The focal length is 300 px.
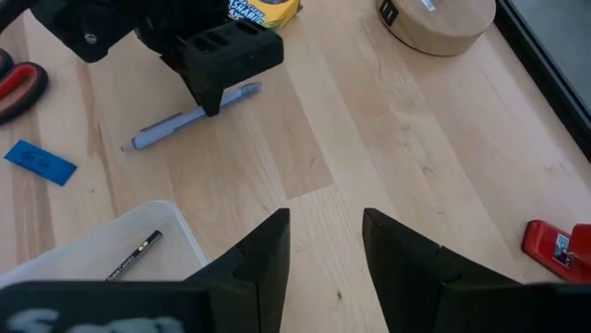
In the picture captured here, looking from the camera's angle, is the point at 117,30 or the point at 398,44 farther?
the point at 398,44

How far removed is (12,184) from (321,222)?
0.257 meters

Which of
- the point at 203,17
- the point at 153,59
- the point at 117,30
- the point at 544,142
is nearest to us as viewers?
the point at 117,30

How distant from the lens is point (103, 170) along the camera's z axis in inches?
10.06

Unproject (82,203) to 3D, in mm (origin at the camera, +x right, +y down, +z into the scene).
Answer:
(-176, 29, 244)

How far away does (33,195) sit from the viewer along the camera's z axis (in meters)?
0.240

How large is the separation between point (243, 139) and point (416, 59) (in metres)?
0.229

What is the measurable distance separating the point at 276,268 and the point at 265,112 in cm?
23.8

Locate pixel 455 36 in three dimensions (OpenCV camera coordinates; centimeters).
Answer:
(17.7, -14.6, 33.1)

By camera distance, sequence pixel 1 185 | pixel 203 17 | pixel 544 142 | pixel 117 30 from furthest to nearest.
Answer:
pixel 544 142 > pixel 1 185 > pixel 203 17 > pixel 117 30

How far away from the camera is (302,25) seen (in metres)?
0.345

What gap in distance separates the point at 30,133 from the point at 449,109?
412 millimetres

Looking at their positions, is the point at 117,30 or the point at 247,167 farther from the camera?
the point at 247,167

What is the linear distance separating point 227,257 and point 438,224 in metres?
0.268

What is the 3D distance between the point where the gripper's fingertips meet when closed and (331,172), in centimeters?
18.1

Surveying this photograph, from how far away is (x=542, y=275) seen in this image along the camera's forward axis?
0.934 ft

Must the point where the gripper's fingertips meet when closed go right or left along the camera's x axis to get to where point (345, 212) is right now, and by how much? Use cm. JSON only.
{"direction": "right", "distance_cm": 3.5}

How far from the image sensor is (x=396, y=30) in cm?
35.1

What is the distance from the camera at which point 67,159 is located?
0.254 m

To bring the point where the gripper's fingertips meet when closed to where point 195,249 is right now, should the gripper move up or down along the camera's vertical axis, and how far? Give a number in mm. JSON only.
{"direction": "down", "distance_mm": 47}

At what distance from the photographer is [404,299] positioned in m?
0.074

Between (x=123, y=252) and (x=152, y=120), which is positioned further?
(x=152, y=120)

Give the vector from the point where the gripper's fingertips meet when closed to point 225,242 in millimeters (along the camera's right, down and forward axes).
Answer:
(-70, 44, 142)

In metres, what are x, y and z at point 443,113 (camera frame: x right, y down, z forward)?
(0.164, -0.061, 0.333)

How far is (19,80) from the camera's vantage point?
0.265 m

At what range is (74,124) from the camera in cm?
26.5

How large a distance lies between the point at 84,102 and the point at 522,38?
0.499 metres
